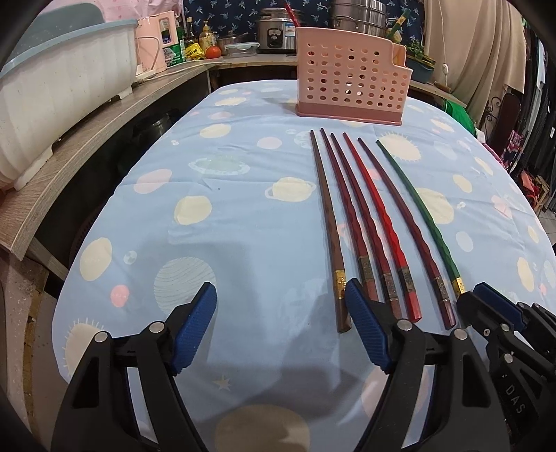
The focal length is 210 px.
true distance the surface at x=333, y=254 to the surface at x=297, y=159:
12.1 centimeters
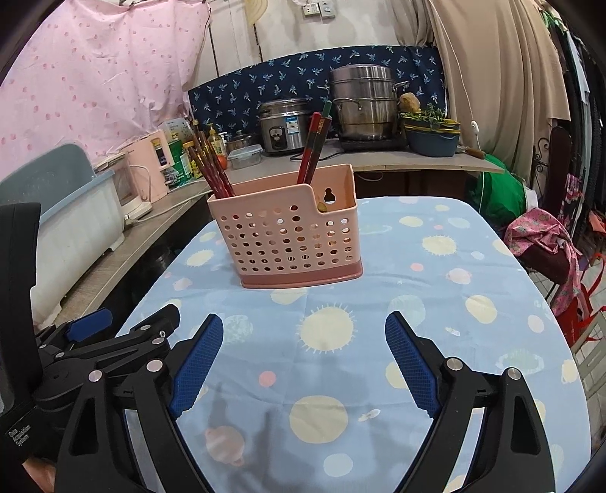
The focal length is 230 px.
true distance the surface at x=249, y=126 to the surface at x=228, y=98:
22.4 centimeters
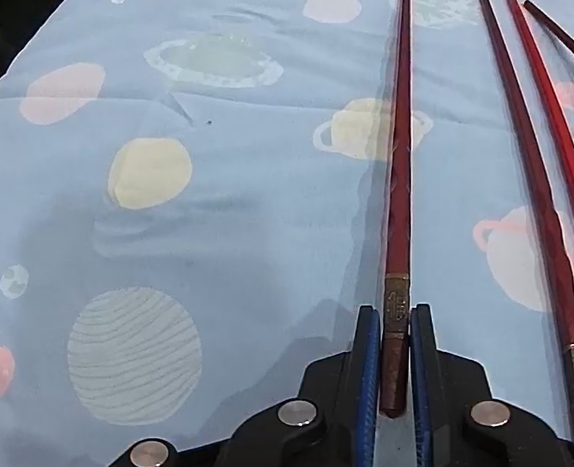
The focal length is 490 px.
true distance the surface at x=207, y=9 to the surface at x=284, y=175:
12.4 centimeters
